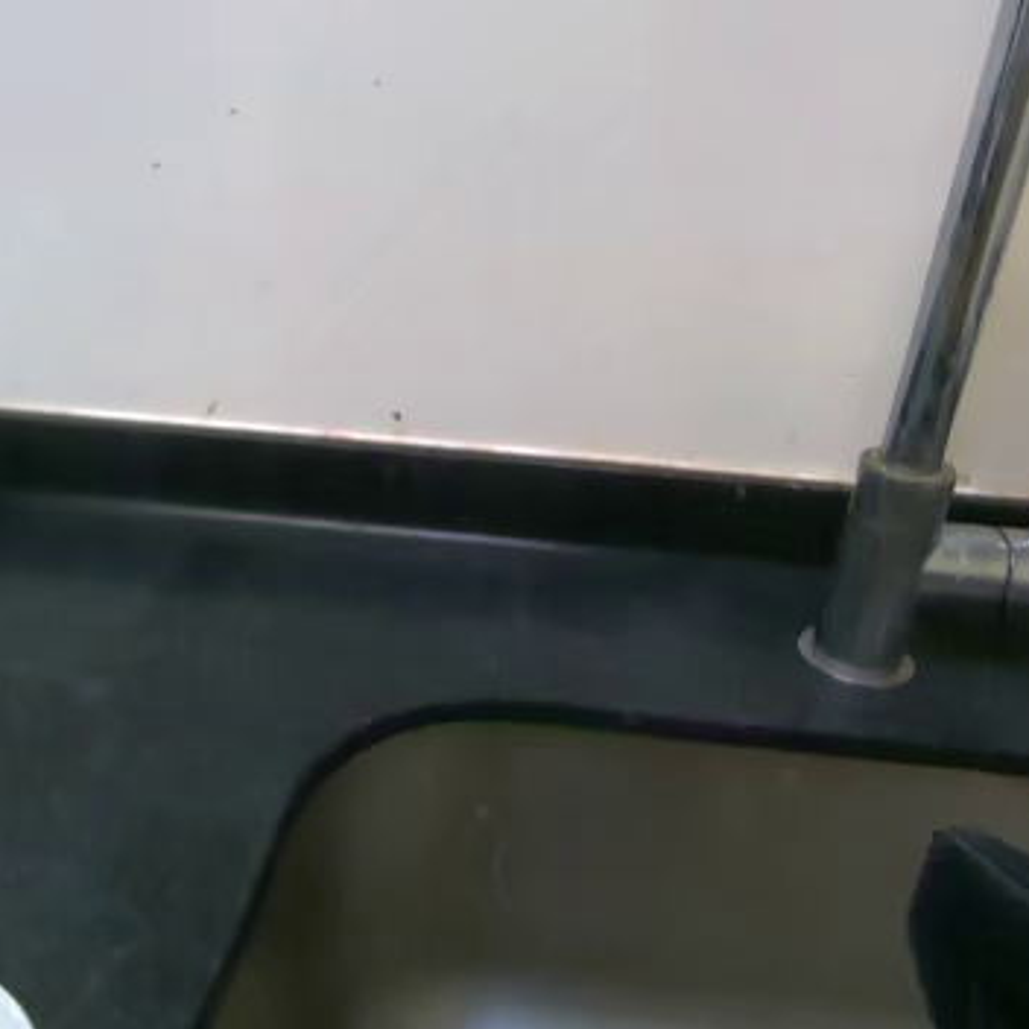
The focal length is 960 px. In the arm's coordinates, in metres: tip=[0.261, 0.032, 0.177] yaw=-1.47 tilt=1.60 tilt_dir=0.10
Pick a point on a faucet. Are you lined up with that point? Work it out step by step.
Faucet: at (910, 556)
Where the gripper would land if lowered vertically: below the picture
Gap right in the picture ~ 0.172 m
Gap up in the picture ~ 0.255 m
Picture right, in the arm's axes = (cos(yaw), sin(yaw)) = (cos(-1.47), sin(-1.47)) = (0.101, -0.995)
Picture up, in the arm's axes = (-sin(yaw), cos(yaw)) = (0.995, 0.101)
Move = gap right * picture right + gap up * picture up = 0.172 * (0.101, -0.995) + 0.255 * (0.995, 0.101) = (0.271, -0.145) m
Target = tip + move = (0.261, 0.032) + (0.271, -0.145) = (0.532, -0.113) m
Length of the move = sqrt(0.271**2 + (-0.145)**2) = 0.307 m
Lined up (within 0.02 m)? 0.307 >= 0.02, so no
